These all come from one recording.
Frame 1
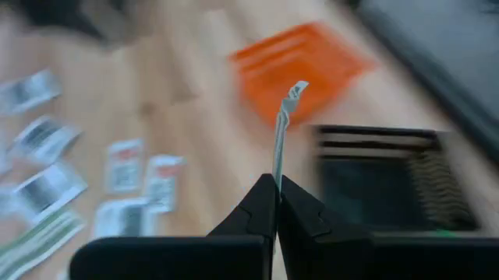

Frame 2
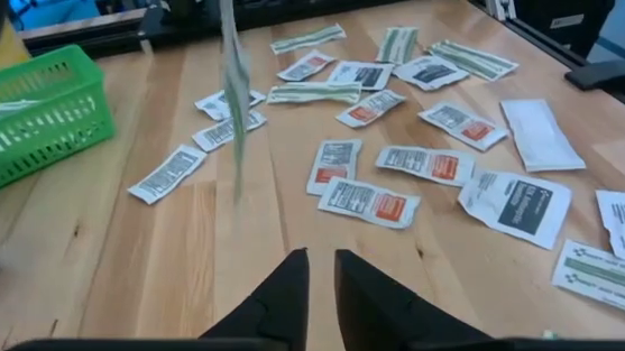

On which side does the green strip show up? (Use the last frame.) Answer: Right.
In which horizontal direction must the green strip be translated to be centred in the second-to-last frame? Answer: Right.
